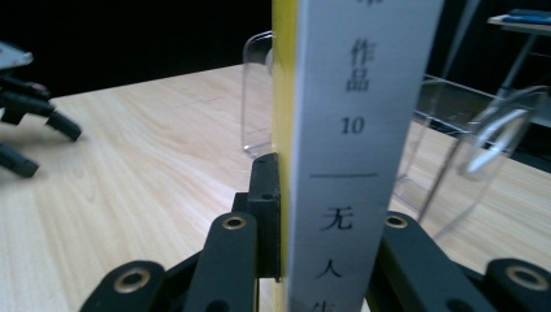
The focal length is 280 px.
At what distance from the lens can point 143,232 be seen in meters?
0.257

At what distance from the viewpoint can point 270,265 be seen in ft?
0.272

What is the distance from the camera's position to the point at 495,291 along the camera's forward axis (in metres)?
0.056

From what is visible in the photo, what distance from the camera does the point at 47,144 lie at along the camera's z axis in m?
0.368

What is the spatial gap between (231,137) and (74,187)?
19.7cm

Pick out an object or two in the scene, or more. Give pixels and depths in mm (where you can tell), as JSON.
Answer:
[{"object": "organizer", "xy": [455, 130]}, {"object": "book", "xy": [355, 130], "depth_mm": 46}]

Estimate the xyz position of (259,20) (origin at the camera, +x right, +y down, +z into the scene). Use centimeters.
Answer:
(-7.8, -70.1, 144.2)

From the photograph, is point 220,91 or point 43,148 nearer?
point 43,148

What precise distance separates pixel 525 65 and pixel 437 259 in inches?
77.50

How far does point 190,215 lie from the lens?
27.8 centimetres

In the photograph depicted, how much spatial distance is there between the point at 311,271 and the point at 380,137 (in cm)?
3.3

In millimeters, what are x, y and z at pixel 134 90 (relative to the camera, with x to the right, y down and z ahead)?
(-267, -127, 536)

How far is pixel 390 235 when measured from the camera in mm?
68

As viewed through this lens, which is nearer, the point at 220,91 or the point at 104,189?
the point at 104,189

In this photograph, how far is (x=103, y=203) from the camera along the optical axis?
0.284m

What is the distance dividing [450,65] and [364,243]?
1.936 meters

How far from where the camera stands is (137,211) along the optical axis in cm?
27.7

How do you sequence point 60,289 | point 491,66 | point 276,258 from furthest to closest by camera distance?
point 491,66 → point 60,289 → point 276,258
